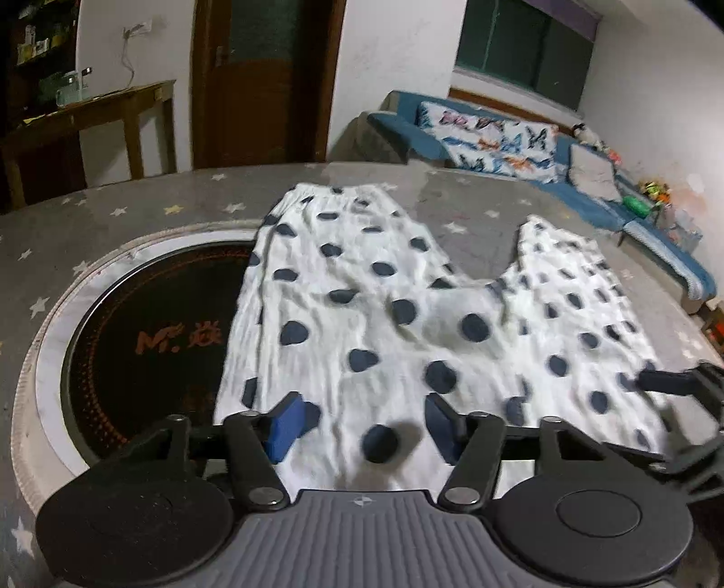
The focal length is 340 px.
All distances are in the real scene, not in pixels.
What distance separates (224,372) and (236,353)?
15 mm

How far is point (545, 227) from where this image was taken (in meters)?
0.393

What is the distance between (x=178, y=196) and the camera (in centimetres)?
35.0

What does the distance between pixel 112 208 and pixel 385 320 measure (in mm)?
372

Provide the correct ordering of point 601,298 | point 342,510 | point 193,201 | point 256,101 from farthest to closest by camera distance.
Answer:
1. point 256,101
2. point 193,201
3. point 601,298
4. point 342,510

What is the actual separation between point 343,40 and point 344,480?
7.079ft

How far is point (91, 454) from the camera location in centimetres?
12.8

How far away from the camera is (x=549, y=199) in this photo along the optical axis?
21.76 inches

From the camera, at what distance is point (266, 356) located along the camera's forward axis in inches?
7.75

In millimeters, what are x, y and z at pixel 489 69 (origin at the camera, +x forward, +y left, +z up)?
(2287, -1145, 2261)

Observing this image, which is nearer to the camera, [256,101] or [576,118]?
[256,101]

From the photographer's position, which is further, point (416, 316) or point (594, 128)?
point (594, 128)

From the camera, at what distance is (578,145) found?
2074mm

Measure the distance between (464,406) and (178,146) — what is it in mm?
2176

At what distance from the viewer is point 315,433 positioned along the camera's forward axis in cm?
16.1

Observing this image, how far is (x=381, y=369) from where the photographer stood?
7.78 inches

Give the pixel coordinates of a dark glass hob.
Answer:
(150,343)

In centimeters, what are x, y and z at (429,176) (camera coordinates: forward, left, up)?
(50.1, -10.5, 22.6)
